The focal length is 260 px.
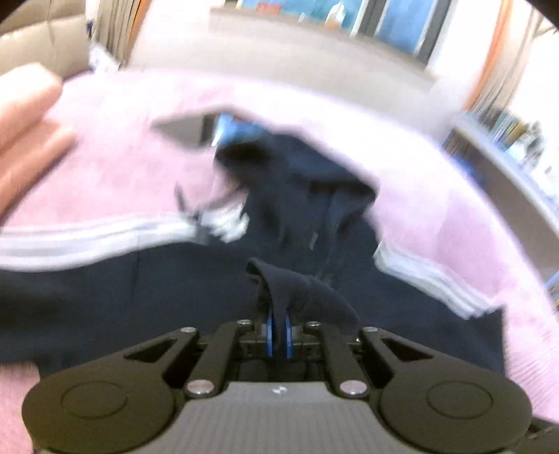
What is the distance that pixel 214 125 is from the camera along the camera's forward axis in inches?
18.63

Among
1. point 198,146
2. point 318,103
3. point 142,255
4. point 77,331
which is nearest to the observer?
point 77,331

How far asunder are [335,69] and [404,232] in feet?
4.894

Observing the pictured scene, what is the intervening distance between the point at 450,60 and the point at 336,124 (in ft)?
5.288

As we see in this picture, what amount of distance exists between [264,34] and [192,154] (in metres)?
1.404

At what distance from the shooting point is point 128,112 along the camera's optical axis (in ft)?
1.499

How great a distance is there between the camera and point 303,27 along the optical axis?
3.908 feet

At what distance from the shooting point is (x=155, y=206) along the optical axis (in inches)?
11.02

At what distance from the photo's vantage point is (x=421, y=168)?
0.624m

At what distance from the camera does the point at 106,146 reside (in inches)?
13.66

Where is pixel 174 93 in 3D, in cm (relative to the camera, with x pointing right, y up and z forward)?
(-29.6, 40.9, 59.5)

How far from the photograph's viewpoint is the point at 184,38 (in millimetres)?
1176

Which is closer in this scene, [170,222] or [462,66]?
[170,222]

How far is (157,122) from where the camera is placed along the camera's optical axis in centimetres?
44.1

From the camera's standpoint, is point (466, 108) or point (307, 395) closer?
point (307, 395)

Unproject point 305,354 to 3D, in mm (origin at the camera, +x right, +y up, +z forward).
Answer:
(10, -45, 92)

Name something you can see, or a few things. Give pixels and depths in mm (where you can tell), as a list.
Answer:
- peach pillow [24, 115]
- hoodie [139, 279]: 193 mm
- bed cover [122, 167]: 316 mm
- hood [297, 174]: 345 mm

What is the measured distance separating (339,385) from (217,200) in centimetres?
28.7
